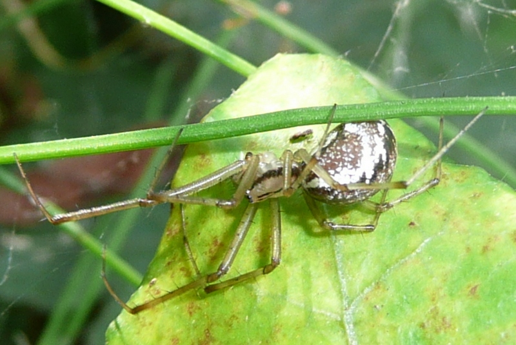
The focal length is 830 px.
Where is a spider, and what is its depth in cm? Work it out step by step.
Pixel: (276, 178)
Edge pixels: (50, 220), (482, 114)
Apparent span = sqrt((482 - 50)**2 + (220 - 114)**2) = 445 px
True span ~ 1.6 cm
Distance from the camera = focal length * true span / apparent span = 830 * 1.6 / 445 = 3.0 cm
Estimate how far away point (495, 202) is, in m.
0.027
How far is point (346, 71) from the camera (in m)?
0.029
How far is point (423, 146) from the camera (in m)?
0.029
